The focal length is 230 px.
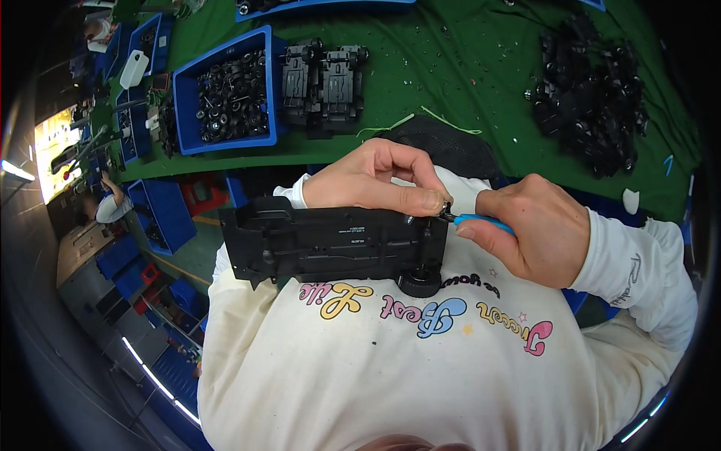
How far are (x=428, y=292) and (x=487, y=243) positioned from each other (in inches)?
2.88

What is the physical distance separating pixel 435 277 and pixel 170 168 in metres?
1.32

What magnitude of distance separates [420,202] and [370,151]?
6.7 centimetres

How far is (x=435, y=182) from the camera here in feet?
0.59

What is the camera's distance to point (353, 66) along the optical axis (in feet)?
1.49

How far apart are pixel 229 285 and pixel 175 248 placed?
1.72 metres

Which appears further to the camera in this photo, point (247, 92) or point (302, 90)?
point (247, 92)

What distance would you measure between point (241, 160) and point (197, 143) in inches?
8.47

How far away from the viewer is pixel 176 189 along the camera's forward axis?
4.771 ft

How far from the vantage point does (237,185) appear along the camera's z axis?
1.11 meters

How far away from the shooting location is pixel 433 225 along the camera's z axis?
0.605 feet

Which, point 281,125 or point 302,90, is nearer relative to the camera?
point 302,90

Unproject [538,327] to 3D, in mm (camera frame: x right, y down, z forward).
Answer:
(180, 105, 158)

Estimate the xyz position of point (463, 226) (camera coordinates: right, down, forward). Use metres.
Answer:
(0.076, 0.004, 0.152)

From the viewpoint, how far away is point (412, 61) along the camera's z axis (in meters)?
0.45

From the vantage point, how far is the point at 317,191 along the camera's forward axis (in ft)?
0.60

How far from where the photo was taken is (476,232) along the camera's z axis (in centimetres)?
14.7

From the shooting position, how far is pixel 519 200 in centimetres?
12.5

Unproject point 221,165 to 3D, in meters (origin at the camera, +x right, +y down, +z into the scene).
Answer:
(-0.547, -0.221, 0.809)

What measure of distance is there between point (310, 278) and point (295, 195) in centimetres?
7.3
